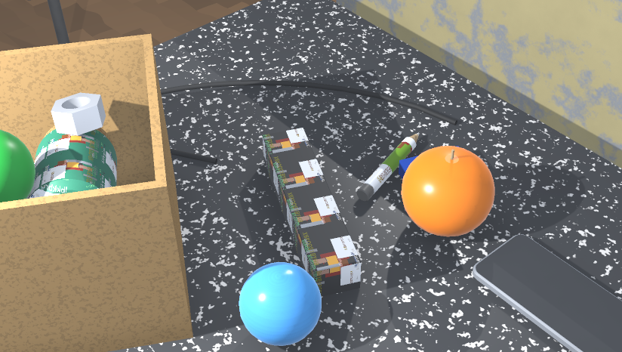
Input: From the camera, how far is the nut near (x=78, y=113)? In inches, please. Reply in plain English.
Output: The nut near (x=78, y=113) is at a depth of 27 in.
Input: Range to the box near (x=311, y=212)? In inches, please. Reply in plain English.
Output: Judging by eye, the box near (x=311, y=212) is 29 in from the camera.
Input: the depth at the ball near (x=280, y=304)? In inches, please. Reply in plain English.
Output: The distance from the camera to the ball near (x=280, y=304) comes out to 25 in.
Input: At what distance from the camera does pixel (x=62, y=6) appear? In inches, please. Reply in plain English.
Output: Judging by eye, pixel (x=62, y=6) is 93 in from the camera.
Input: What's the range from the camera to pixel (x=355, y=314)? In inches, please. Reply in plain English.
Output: The distance from the camera to pixel (x=355, y=314) comes out to 28 in.
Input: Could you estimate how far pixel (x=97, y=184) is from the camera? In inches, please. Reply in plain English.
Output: Seen from the camera, pixel (x=97, y=184) lies at a depth of 25 in.
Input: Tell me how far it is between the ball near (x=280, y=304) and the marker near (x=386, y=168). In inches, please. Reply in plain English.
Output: As the crow flies, the ball near (x=280, y=304) to the marker near (x=386, y=168) is 9 in.
